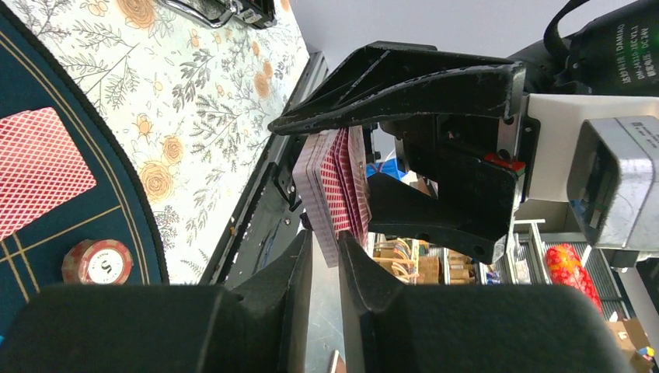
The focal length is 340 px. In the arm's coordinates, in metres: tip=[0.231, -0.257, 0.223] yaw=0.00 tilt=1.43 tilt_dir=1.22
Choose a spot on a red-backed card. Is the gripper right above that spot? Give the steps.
Red-backed card: pixel (47, 175)
Where the gripper would land: (42, 254)
Offset right in the picture ≈ -0.010 m
Offset up in the picture ≈ 0.053 m
Picture right, in the arm's axes = (cos(yaw), sin(yaw)) = (cos(0.00), sin(0.00)) = (1.000, 0.000)
Picture up, in the arm's axes = (-sin(yaw), cos(yaw)) = (0.000, 1.000)
Move = offset right * picture right + offset up * picture up = -0.010 * (1.000, 0.000) + 0.053 * (0.000, 1.000) = (-0.010, 0.053) m
Target = tip + move = (0.231, -0.257) + (-0.010, 0.053) = (0.221, -0.204) m
Distance to move = sqrt((-0.010)^2 + 0.053^2) = 0.054 m
Lined up (within 0.02 m)? 0.054 >= 0.02, so no
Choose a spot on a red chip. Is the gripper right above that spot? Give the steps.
Red chip: pixel (97, 263)
Where the gripper would land: (42, 254)
Offset right in the picture ≈ 0.029 m
Offset up in the picture ≈ -0.004 m
Picture right, in the arm's axes = (cos(yaw), sin(yaw)) = (cos(0.00), sin(0.00)) = (1.000, 0.000)
Picture up, in the arm's axes = (-sin(yaw), cos(yaw)) = (0.000, 1.000)
Move = offset right * picture right + offset up * picture up = 0.029 * (1.000, 0.000) + (-0.004) * (0.000, 1.000) = (0.029, -0.004) m
Target = tip + move = (0.231, -0.257) + (0.029, -0.004) = (0.260, -0.261) m
Distance to move = sqrt(0.029^2 + (-0.004)^2) = 0.029 m
Lined up (within 0.02 m)? 0.029 >= 0.02, so no
